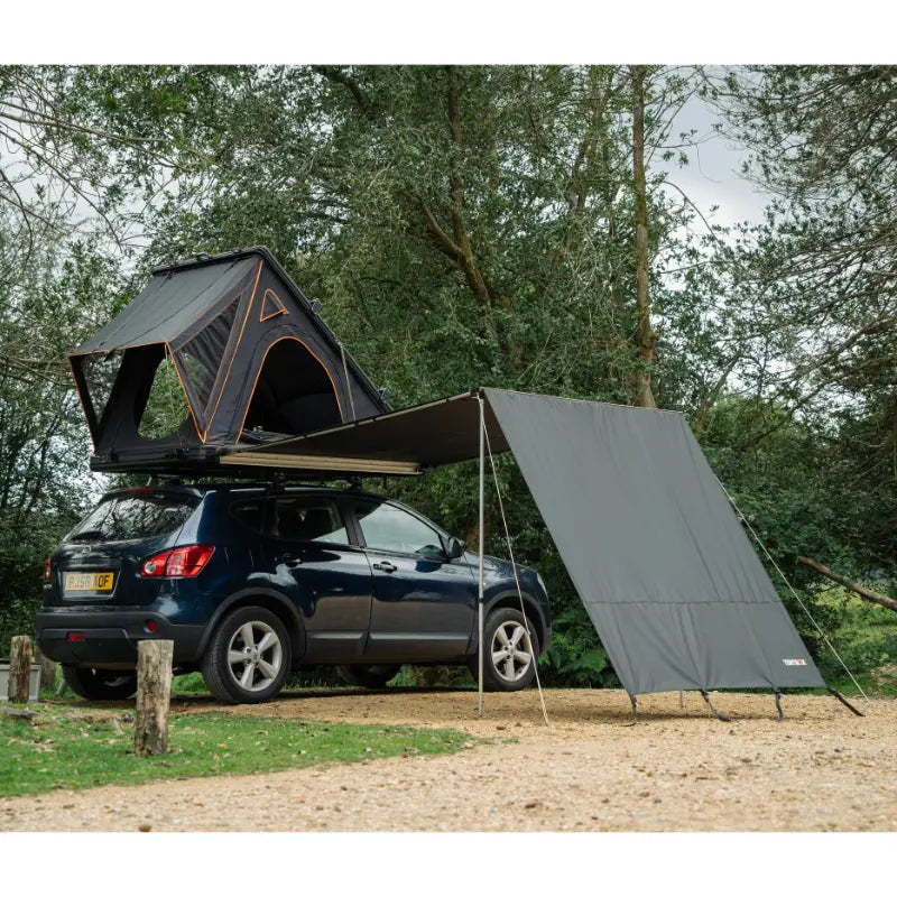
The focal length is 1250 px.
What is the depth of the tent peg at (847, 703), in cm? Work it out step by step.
Edge pixels: (828, 687), (863, 717)
Physical size ≈ 37.3 cm
Size in pixels = √((863 − 828)² + (717 − 687)²) = 46 px
Depth = focal length × physical size / size in pixels = 1250 × 37.3 / 46 = 1013.6 cm
